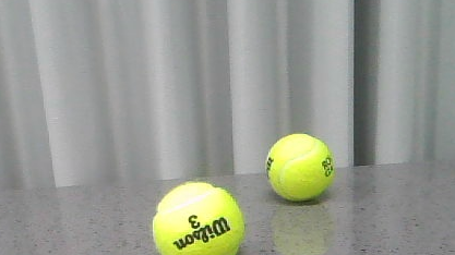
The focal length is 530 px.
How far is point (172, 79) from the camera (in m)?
0.649
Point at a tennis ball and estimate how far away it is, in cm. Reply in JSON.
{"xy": [198, 226], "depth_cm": 37.0}
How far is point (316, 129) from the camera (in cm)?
67.3
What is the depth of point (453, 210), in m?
0.483
